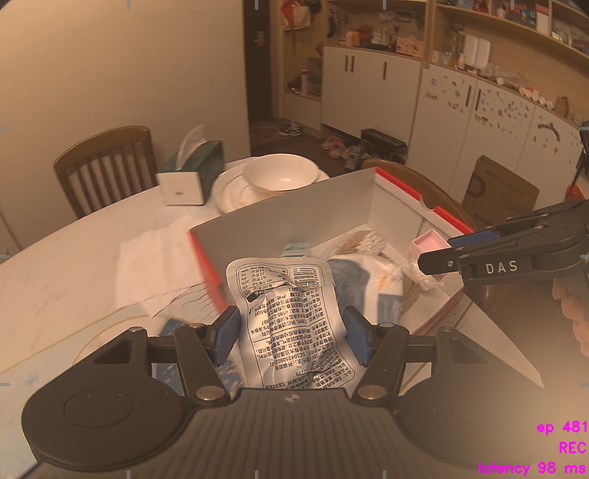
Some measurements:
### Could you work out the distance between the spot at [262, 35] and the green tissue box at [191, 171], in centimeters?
about 282.3 cm

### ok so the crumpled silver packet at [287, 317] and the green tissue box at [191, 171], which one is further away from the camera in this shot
the green tissue box

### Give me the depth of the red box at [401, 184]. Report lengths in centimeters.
about 35.0 cm

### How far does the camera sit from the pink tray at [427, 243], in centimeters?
about 23.2 cm

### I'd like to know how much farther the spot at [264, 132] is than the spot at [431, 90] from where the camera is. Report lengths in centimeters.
about 127.5 cm

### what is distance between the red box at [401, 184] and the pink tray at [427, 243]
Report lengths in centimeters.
about 14.5 cm

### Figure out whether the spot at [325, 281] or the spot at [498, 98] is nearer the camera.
the spot at [325, 281]

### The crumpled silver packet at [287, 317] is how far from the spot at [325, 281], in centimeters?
about 3.7 cm

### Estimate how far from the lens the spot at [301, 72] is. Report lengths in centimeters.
about 241.4 cm

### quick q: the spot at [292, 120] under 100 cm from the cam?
no

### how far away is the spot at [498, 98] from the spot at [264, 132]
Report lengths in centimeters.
about 225.4 cm

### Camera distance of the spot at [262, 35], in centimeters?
about 230.6 cm

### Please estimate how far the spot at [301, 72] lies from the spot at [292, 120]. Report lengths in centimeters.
about 60.2 cm

